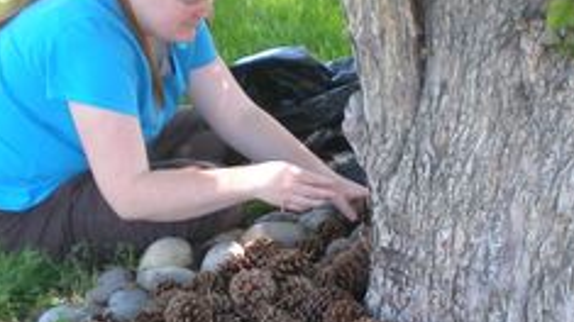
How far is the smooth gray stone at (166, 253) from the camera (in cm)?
357.6
